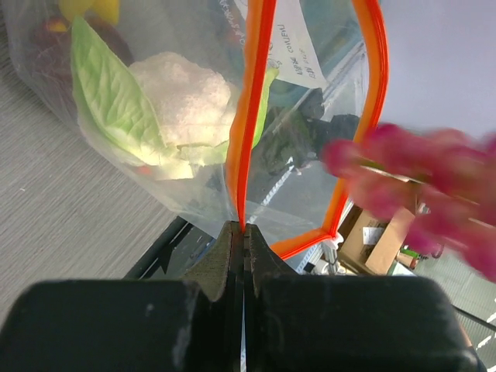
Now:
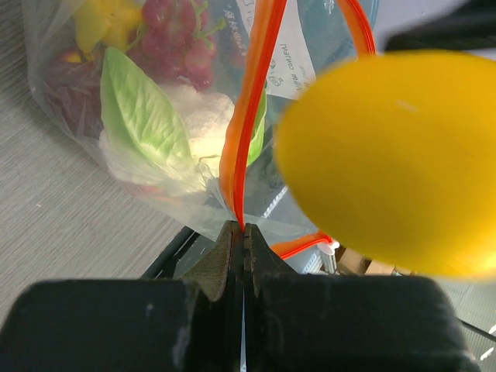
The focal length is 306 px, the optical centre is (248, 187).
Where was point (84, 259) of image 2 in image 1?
[74, 246]
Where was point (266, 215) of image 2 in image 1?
[265, 203]
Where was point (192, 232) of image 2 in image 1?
[186, 222]
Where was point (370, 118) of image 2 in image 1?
moved
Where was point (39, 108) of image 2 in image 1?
[18, 85]
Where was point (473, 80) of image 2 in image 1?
out of view
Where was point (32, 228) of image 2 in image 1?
[16, 213]
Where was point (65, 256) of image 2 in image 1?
[53, 243]
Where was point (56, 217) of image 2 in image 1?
[43, 202]
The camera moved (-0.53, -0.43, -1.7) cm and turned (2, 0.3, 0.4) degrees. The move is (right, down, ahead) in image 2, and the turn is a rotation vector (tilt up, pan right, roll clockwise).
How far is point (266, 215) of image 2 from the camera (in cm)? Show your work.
In image 1: (265, 203)
Lens distortion: small
Corrected for the turn = (265, 203) rotated by (-2, -0.3, -0.4) degrees = (264, 214)
Disparity in x = 264 − 266 = -2 px, too small to triangulate
Depth by eye ≈ 63.3 cm
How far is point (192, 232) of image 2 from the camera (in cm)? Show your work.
In image 1: (186, 222)
Lens distortion: small
Corrected for the turn = (186, 222) rotated by (-2, -0.3, -0.4) degrees = (184, 233)
Disparity in x = 184 − 192 = -8 px, too small to triangulate
Depth by eye ≈ 49.0 cm
